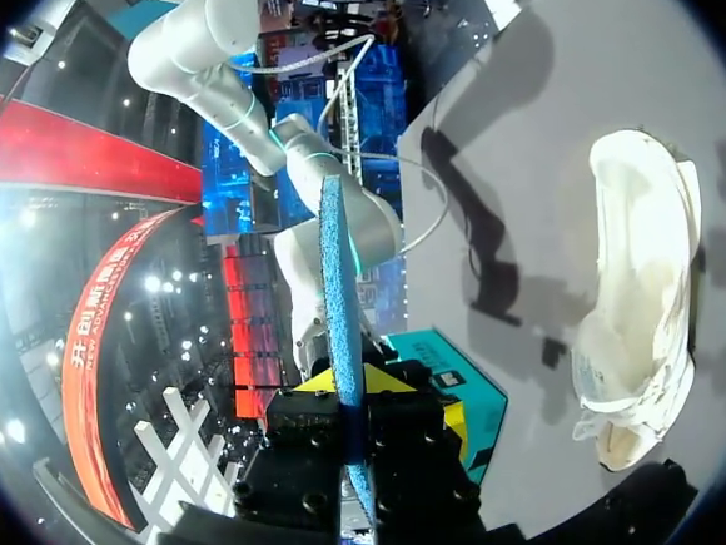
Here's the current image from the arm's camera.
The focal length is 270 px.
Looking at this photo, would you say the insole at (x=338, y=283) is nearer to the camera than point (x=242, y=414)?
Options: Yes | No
Yes

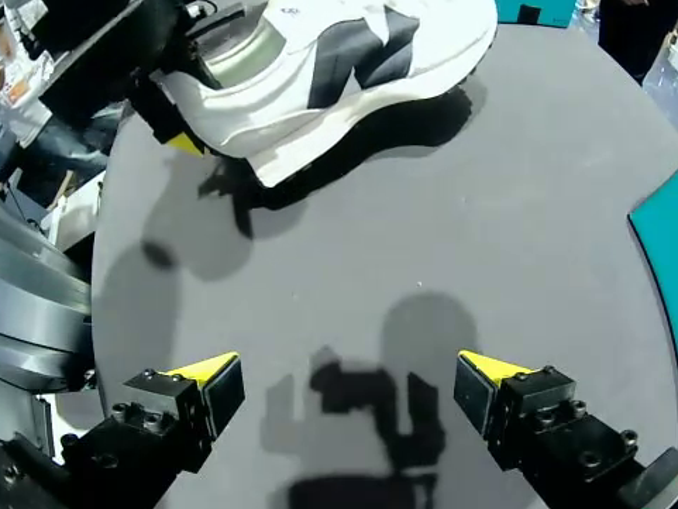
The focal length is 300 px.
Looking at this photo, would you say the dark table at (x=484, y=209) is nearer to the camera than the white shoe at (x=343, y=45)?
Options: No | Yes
No

